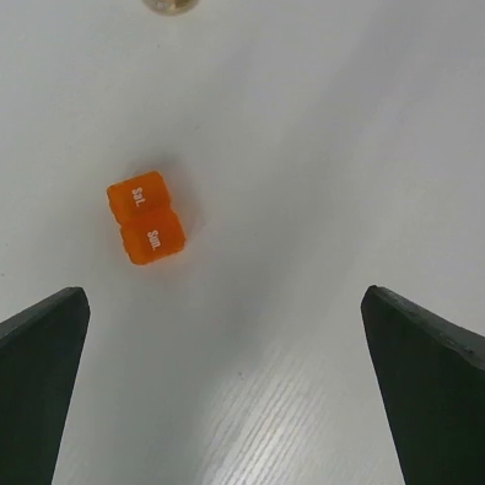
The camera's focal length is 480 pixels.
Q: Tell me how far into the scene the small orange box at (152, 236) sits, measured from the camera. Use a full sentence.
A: The range from the camera to the small orange box at (152, 236) is 32.3 cm.
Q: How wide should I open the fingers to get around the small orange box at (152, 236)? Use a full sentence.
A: The small orange box at (152, 236) measures 4.0 cm across.
